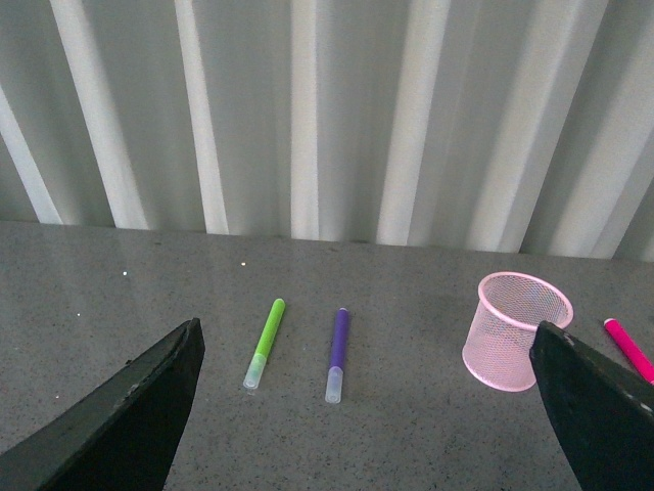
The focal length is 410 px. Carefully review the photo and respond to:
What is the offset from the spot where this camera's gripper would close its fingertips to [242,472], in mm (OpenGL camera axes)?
(-80, -167, -244)

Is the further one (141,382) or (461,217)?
(461,217)

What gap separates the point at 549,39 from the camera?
0.506m

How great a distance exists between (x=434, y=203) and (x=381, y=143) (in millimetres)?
130

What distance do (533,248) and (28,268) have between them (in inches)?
32.03

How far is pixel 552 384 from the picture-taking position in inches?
3.58

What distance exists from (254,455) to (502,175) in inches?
20.31

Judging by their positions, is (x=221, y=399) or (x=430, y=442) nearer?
(x=430, y=442)

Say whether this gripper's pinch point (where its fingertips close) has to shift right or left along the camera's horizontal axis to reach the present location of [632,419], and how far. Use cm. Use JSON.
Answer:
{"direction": "right", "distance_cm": 4.4}

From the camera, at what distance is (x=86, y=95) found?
0.564m

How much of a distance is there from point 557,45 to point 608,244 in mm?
350

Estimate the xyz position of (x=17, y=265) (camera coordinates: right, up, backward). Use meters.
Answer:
(-0.452, -0.021, -0.592)

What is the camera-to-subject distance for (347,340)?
487 millimetres

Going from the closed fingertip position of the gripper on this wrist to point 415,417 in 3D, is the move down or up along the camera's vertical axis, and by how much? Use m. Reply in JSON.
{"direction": "down", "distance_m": 0.142}

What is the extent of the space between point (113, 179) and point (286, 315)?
0.365 m

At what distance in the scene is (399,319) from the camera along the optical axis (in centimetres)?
52.4

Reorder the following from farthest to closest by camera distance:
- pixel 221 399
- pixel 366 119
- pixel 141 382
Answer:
pixel 366 119, pixel 221 399, pixel 141 382

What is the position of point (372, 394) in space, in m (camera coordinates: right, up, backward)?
(0.047, -0.148, -0.420)

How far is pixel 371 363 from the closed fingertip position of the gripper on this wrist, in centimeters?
37.2

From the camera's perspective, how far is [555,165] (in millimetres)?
624

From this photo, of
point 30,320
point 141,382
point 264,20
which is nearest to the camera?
point 141,382

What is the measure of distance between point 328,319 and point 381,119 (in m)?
0.304

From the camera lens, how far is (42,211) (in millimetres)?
683

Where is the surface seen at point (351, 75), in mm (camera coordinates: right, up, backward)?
(33, 239, -552)

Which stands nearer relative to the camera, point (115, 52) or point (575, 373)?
point (575, 373)

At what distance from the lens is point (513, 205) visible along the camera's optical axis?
0.629m

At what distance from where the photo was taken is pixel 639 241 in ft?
2.273
